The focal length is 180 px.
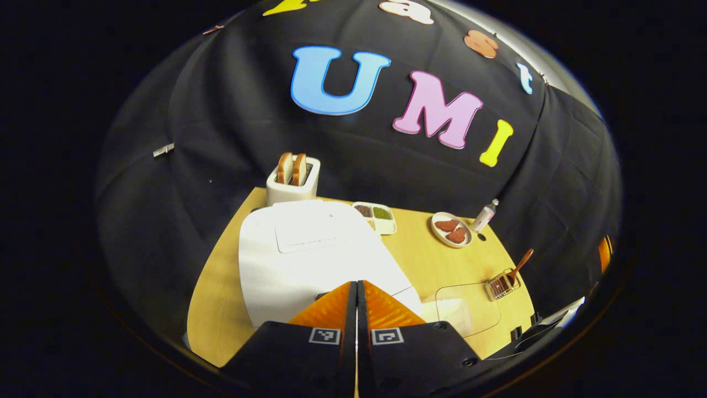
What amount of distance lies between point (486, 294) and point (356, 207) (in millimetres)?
590

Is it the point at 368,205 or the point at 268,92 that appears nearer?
the point at 268,92

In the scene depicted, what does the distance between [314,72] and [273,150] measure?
348mm

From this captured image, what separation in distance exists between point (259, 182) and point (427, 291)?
0.74m

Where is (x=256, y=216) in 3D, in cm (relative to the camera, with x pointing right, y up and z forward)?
(-16.3, -2.5, 26.2)

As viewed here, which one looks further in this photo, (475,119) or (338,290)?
(475,119)

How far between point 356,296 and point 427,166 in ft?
2.23

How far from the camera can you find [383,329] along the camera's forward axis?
0.221 ft

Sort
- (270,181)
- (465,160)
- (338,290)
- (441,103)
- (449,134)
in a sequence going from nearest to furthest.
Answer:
(338,290), (270,181), (441,103), (449,134), (465,160)

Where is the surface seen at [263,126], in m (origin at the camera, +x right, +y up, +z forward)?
(-0.319, 0.303, 0.507)

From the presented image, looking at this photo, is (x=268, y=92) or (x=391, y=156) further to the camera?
(x=391, y=156)

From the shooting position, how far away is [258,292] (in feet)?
0.52

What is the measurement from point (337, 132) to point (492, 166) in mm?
757

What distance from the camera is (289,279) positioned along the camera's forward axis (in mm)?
186

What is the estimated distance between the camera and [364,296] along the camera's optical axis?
0.376 ft

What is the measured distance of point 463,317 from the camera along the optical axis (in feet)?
0.97

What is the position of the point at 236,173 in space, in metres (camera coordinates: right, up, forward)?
(-0.489, 0.137, 0.606)

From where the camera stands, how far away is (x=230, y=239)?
40.9cm

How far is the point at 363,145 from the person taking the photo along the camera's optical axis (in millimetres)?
610

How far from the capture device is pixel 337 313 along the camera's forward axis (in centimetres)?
9.1

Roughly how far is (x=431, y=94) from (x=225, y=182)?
92.0 cm

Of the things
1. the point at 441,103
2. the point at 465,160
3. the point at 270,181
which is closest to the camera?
the point at 270,181

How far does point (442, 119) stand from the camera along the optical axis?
0.54 metres
